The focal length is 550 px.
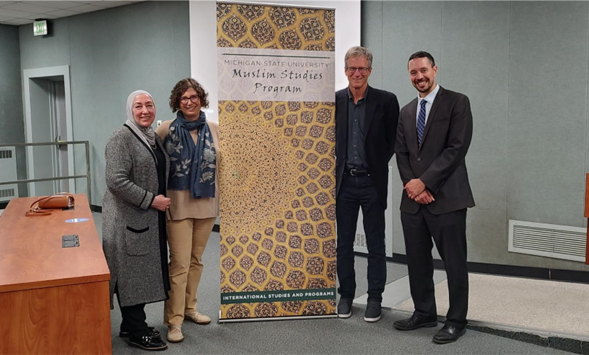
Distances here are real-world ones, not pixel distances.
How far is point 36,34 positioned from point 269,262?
6.17 meters

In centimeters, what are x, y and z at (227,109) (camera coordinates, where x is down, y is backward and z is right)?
(-40, -321, -39)

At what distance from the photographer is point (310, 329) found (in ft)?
10.6

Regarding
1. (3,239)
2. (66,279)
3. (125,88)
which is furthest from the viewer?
(125,88)

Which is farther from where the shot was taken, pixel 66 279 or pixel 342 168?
pixel 342 168

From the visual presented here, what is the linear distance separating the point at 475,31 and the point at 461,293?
2.27m

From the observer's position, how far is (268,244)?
10.9 feet

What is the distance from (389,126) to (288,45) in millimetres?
791

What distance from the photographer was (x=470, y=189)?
3.06m

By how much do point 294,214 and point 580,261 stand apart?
7.57ft

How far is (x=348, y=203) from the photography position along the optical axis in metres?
3.42

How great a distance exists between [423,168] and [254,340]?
1361mm

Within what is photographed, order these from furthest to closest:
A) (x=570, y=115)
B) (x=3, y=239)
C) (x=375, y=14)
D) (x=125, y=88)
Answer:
(x=125, y=88), (x=375, y=14), (x=570, y=115), (x=3, y=239)

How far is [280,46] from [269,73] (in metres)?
0.17

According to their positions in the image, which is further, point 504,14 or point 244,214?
point 504,14

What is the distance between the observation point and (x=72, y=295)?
6.73 feet

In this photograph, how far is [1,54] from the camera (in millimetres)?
7988

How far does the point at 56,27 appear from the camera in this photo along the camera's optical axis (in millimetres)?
7629

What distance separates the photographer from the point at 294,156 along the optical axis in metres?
3.32

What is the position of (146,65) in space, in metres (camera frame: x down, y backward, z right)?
(-1.35, -6.61, -1.79)

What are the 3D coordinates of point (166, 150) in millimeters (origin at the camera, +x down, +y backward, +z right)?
(-150, -3033, -710)

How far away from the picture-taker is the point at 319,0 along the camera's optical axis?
491cm

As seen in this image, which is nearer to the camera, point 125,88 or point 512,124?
point 512,124
